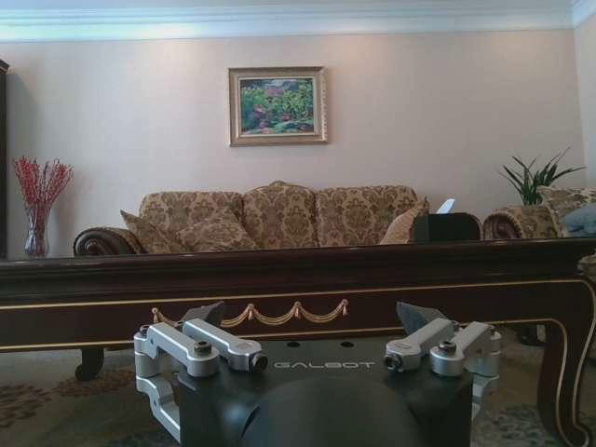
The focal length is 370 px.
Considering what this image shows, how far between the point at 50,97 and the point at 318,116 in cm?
218.8

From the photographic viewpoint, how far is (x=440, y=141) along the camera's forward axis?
3005 millimetres

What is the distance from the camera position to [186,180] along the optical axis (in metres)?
2.928

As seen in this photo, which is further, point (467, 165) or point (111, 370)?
point (467, 165)

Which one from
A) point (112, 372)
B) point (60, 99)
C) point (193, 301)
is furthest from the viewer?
point (60, 99)

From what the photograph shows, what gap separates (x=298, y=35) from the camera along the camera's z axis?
9.942ft

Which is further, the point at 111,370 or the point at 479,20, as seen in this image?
the point at 479,20

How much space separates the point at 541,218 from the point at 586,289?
982mm

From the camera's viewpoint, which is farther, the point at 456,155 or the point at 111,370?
the point at 456,155

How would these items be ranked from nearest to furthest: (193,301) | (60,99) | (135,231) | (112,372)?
1. (193,301)
2. (112,372)
3. (135,231)
4. (60,99)

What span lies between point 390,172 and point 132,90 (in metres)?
2.213

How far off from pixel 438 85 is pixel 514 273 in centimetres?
262.5

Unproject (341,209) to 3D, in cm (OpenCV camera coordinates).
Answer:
(34.1, -12.0, 261.5)

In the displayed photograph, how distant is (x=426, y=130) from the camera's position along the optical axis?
3007 mm

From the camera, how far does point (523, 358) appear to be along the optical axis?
4.946 ft

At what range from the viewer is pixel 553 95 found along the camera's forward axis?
10.029 feet

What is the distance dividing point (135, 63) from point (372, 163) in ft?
6.919

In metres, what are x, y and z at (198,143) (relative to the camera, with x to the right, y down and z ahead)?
(-0.768, -0.665, 2.949)

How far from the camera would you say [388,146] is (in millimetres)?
2991

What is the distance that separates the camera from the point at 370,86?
301.9cm

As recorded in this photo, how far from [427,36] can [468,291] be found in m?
2.916

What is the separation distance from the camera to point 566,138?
3.038 m

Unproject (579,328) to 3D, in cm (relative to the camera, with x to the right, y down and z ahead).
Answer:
(68.5, 24.6, 86.3)
